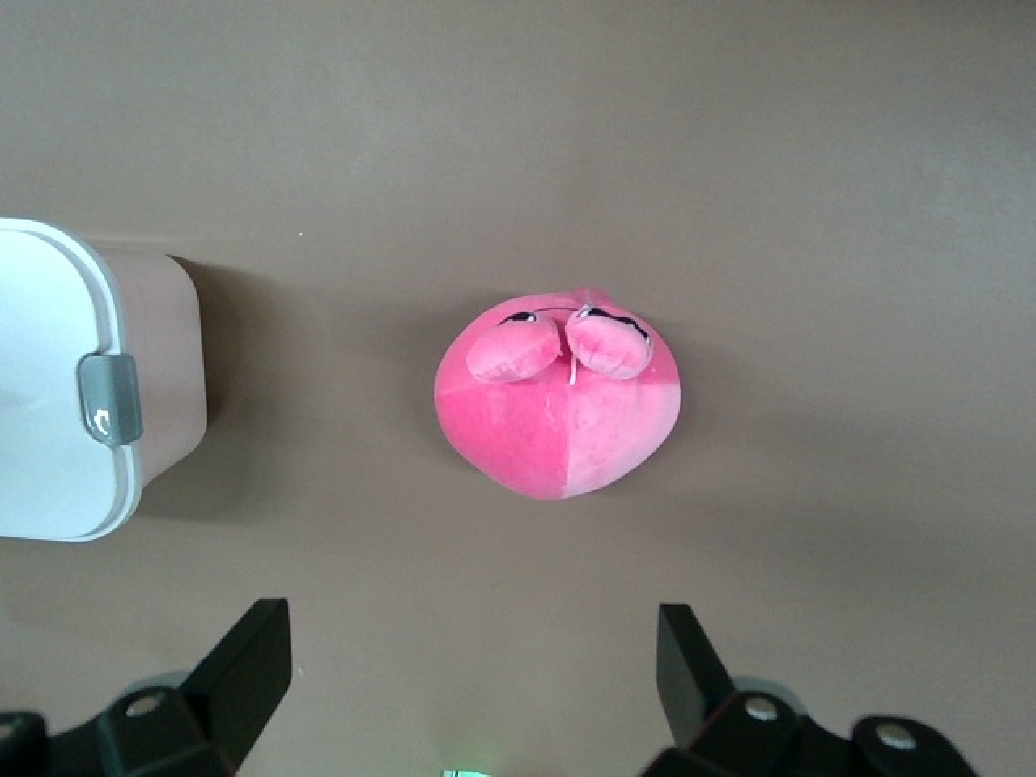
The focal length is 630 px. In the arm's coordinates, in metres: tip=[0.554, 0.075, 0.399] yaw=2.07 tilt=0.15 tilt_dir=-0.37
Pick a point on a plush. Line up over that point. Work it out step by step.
Plush: pixel (559, 384)
Where the gripper would land: (546, 398)
Gap right in the image ≈ 0.009 m
Gap up in the image ≈ 0.010 m
Image right, in the arm's axes = (cos(yaw), sin(yaw)) = (cos(2.07), sin(2.07)) = (-0.479, 0.878)
Image up, in the arm's axes = (-sin(yaw), cos(yaw)) = (-0.878, -0.479)
Move = gap right × image right + gap up × image up = 0.009 × (-0.479, 0.878) + 0.010 × (-0.878, -0.479) = (-0.013, 0.003) m
Target = tip + move = (0.554, 0.075) + (-0.013, 0.003) = (0.541, 0.078) m
Distance to move = √((-0.013)² + 0.003²) = 0.013 m
Already lined up (within 0.02 m)? 0.013 < 0.02, so yes
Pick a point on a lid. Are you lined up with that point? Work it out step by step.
Lid: pixel (70, 397)
Where the gripper would land: (546, 398)
Gap right in the image ≈ -0.331 m
Gap up in the image ≈ -0.001 m
Image right, in the arm's axes = (cos(yaw), sin(yaw)) = (cos(2.07), sin(2.07)) = (-0.479, 0.878)
Image up, in the arm's axes = (-sin(yaw), cos(yaw)) = (-0.878, -0.479)
Move = gap right × image right + gap up × image up = -0.331 × (-0.479, 0.878) + (-0.001) × (-0.878, -0.479) = (0.159, -0.290) m
Target = tip + move = (0.554, 0.075) + (0.159, -0.290) = (0.713, -0.215) m
Distance to move = √(0.159² + (-0.290)²) = 0.331 m
Lined up (within 0.02 m)? 0.331 ≥ 0.02, so no
